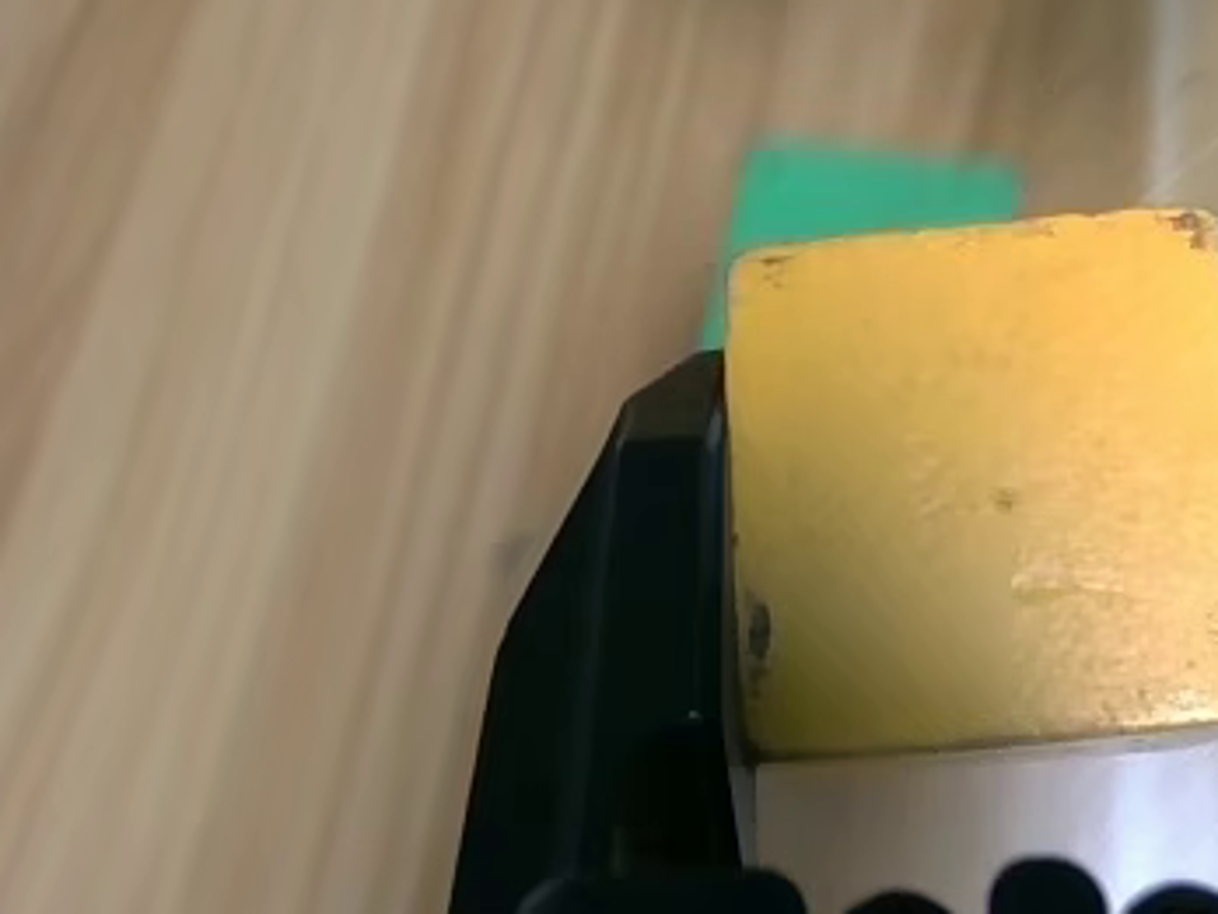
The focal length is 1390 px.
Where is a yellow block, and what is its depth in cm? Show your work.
Location: (1002, 485)
Edges: (978, 229), (1026, 741)
Size in the image = √((1026 - 978)² + (741 - 229)²) = 514 px
Physical size ≈ 4.3 cm
Distance from the camera = focal length · physical size / size in the image = 1390 · 4.3 / 514 = 11.6 cm
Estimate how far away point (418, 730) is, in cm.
25.5
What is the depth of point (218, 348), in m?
0.289
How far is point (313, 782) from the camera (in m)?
0.252
